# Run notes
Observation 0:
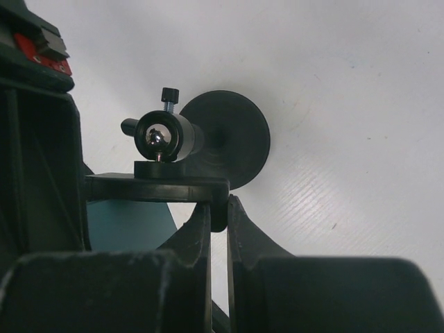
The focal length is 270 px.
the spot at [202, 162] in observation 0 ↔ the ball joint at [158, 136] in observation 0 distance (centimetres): 17.0
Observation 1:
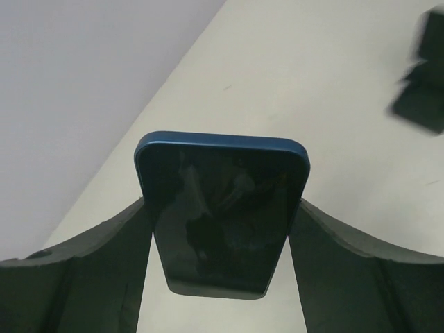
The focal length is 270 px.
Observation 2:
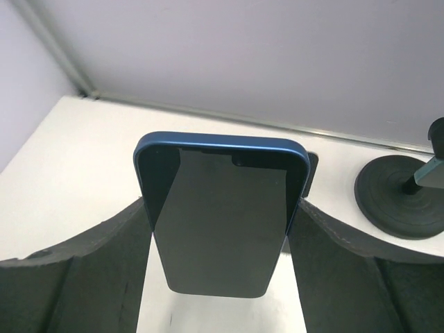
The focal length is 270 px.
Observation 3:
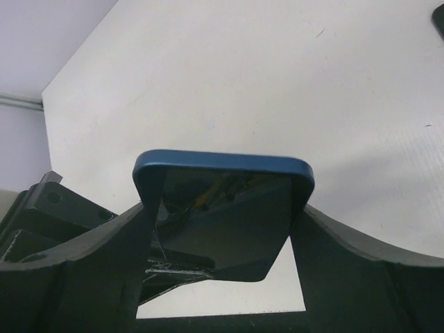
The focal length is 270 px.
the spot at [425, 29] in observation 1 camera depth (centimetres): 27.8
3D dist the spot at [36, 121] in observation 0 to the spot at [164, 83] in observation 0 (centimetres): 25.4
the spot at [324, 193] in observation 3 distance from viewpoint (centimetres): 35.0
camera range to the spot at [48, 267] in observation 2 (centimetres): 6.0
